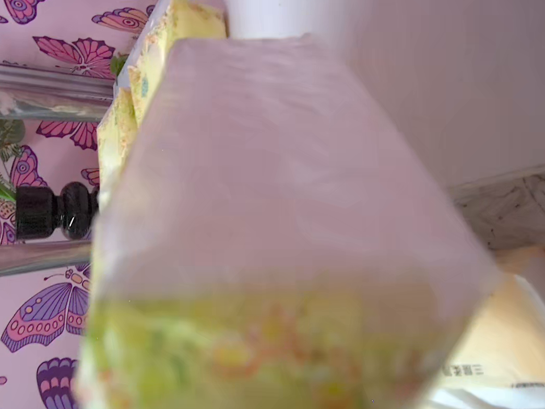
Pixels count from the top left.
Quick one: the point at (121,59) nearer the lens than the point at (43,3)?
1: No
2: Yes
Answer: 1
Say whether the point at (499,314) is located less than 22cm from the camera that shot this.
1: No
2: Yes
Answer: 2
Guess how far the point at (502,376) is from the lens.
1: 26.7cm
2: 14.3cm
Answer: 2
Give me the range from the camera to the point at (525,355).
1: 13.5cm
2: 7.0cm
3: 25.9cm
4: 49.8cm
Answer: 1
